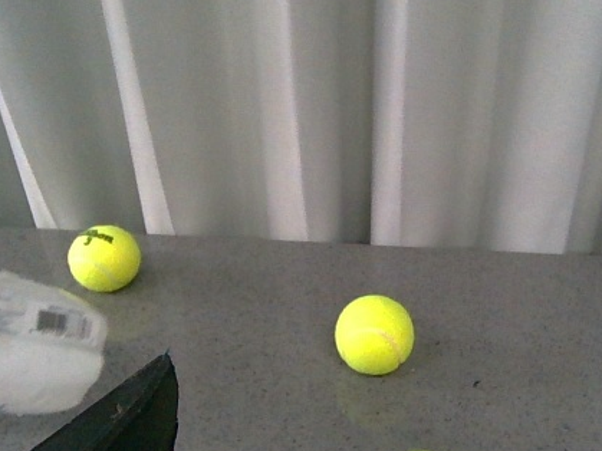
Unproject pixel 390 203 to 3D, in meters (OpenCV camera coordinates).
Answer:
(0.104, -0.026, 0.658)

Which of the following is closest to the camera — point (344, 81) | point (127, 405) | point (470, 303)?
point (127, 405)

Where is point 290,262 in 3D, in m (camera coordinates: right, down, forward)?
(-0.011, 0.043, 0.669)

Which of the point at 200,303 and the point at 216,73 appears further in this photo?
the point at 216,73

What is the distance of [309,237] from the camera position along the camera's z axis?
2.301ft

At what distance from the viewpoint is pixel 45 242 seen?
735 mm

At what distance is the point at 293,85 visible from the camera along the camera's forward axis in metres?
0.59

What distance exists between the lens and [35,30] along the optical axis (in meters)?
0.65

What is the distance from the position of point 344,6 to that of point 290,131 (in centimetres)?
13.9

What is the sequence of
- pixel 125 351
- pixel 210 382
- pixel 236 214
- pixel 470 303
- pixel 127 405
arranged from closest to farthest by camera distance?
pixel 127 405
pixel 210 382
pixel 125 351
pixel 470 303
pixel 236 214

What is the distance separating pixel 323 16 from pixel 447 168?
0.21 metres

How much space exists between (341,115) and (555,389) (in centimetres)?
35.9

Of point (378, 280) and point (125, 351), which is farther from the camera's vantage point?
point (378, 280)

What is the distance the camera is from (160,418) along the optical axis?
0.09 meters

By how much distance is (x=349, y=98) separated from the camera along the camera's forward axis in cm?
63.6

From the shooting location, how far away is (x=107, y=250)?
59.7cm

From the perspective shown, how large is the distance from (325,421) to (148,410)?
38.3 cm

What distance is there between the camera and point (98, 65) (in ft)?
2.20

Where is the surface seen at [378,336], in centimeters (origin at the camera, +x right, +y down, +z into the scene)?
(6.3, 9.1, 46.0)

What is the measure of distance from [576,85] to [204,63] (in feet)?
1.28

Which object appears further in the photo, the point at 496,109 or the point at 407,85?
the point at 496,109

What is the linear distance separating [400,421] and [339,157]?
0.32 meters

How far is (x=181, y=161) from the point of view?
0.69 m
